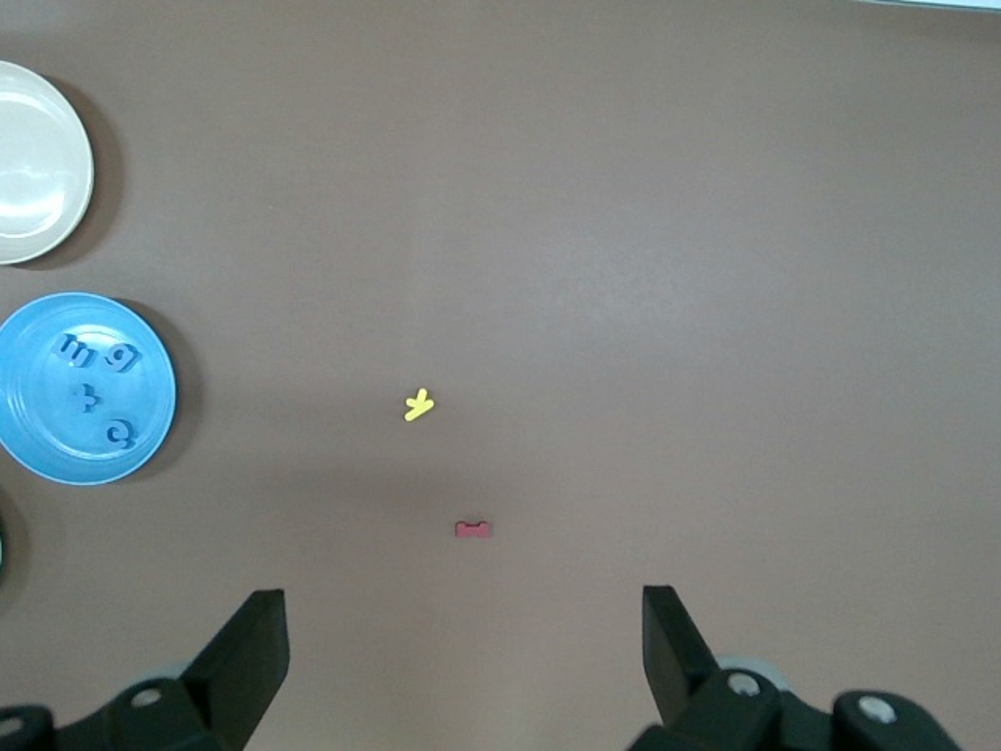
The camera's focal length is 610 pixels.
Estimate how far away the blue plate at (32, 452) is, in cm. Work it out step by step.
Physical size ≈ 19.7 cm
Edge pixels: (89, 294), (89, 485)
Apparent size = 485 - 294 = 191 px
Depth = focal length · physical size / apparent size = 610 · 19.7 / 191 = 62.9 cm
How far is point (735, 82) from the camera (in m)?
0.603
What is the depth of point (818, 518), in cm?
63.7
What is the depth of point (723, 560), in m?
0.643
